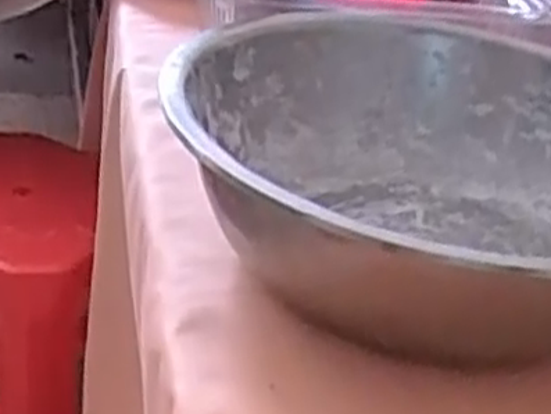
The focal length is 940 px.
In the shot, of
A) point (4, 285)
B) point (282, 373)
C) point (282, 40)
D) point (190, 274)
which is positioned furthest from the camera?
point (4, 285)

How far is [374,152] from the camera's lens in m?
0.714

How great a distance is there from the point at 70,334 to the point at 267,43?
46.4 centimetres

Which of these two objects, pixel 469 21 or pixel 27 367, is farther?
pixel 27 367

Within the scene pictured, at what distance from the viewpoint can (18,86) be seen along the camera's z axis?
8.158 feet

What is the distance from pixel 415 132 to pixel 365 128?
3.9 cm

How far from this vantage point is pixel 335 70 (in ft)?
2.290

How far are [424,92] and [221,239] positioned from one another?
8.95 inches

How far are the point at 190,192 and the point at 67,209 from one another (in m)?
0.449

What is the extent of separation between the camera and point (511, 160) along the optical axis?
0.690 meters

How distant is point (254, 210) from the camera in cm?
52.5

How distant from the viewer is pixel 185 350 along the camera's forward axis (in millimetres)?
489

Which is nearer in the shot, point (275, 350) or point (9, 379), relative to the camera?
point (275, 350)

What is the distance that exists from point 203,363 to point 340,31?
0.309 m

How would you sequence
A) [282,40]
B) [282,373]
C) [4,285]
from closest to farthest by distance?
[282,373] → [282,40] → [4,285]

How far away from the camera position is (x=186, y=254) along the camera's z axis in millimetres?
569

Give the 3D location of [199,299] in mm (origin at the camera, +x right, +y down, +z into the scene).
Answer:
(-43, 52, 529)

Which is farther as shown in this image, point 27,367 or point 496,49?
point 27,367

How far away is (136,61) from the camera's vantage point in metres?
0.827

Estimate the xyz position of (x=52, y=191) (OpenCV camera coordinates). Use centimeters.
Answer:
(-24.9, -1.7, 107.2)

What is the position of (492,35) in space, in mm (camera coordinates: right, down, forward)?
(160, -127, 689)

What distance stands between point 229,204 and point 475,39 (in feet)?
0.882

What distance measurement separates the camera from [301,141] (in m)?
0.683
